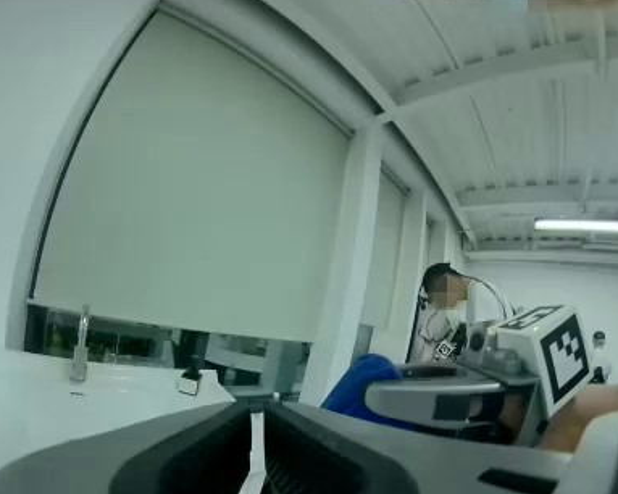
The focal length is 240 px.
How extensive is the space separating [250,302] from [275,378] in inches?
35.49

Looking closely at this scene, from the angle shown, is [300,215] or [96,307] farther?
[300,215]

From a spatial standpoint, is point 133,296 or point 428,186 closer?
point 133,296

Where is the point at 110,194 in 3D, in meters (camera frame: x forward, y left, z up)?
(0.779, 0.776, 0.245)

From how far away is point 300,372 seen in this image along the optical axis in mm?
1849

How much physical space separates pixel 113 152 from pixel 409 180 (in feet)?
8.768

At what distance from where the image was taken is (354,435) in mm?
72

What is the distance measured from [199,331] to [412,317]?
1.995 metres

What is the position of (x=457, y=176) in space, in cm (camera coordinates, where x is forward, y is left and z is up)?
(281.5, -177.1, 85.8)

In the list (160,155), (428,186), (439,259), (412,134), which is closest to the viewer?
(160,155)

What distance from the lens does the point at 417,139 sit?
222.0 cm

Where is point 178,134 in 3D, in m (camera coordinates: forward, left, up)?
(1.011, 0.584, 0.553)

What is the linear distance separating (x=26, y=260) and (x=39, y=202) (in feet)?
0.692

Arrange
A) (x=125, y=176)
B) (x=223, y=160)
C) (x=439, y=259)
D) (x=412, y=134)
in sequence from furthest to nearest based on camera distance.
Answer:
(x=439, y=259), (x=412, y=134), (x=223, y=160), (x=125, y=176)

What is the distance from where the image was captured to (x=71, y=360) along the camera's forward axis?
47.7 centimetres

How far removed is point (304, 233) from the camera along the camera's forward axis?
154.1cm

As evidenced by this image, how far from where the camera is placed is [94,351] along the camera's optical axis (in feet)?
2.989

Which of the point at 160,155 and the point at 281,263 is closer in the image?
the point at 160,155

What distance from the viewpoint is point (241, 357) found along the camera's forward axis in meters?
1.618

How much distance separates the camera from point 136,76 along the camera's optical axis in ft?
2.856

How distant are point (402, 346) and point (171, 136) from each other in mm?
2438

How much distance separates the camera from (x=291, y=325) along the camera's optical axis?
139.5 cm

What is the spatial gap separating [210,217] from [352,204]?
1063 millimetres
